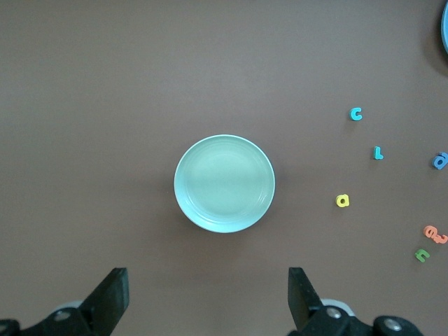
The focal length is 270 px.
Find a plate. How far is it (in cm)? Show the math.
Location: (225, 178)
Opposite edges: (174, 183), (274, 183)
Span in the image = 274 − 174 = 100 px
Physical span ≈ 19.6 cm
Depth = focal length × physical span / span in the image = 270 × 19.6 / 100 = 52.9 cm
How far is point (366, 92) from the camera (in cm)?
52.9
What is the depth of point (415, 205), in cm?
57.2
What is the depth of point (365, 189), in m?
0.564
